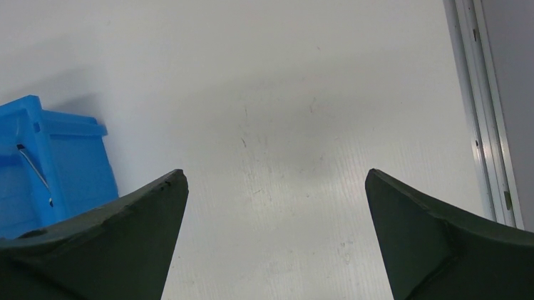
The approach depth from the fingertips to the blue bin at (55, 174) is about 98 mm.
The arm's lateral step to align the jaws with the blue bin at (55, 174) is 241 mm to the left.
